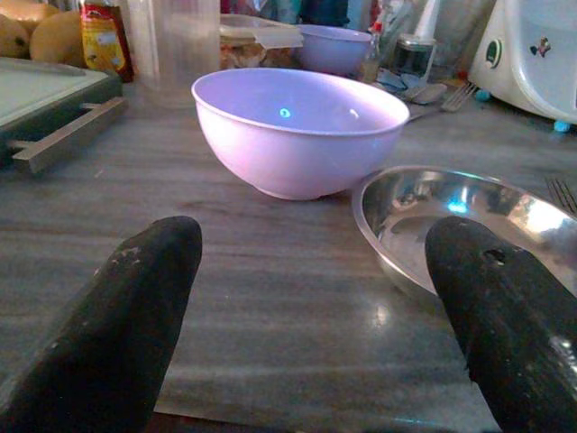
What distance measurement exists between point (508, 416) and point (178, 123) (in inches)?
12.88

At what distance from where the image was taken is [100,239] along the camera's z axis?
0.19 m

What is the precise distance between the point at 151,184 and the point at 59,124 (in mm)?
116

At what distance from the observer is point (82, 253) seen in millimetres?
178

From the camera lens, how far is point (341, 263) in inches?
7.53

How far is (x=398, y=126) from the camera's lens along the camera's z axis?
20.0 centimetres

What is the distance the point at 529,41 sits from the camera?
439mm

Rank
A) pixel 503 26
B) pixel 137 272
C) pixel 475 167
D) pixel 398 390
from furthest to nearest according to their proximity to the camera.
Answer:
pixel 503 26 → pixel 475 167 → pixel 398 390 → pixel 137 272

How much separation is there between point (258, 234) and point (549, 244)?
0.540 ft

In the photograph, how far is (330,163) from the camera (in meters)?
0.19

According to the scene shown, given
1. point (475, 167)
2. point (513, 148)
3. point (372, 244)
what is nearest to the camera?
point (372, 244)

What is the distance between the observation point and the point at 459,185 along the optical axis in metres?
0.23

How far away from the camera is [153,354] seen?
0.231 feet

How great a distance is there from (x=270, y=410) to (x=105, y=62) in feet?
1.36

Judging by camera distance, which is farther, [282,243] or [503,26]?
[503,26]

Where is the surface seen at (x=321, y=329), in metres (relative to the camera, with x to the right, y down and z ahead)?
(0.012, 0.049, 0.155)

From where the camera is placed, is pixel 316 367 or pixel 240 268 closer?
pixel 316 367

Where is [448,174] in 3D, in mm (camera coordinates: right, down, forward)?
(101, -26, 236)

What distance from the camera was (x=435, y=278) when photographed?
95 mm

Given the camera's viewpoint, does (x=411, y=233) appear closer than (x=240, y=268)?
No

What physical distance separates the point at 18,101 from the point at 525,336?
356 mm

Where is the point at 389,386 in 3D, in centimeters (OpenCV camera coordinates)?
(3.6, 6.5, 13.7)

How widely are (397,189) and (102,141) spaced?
0.23 m
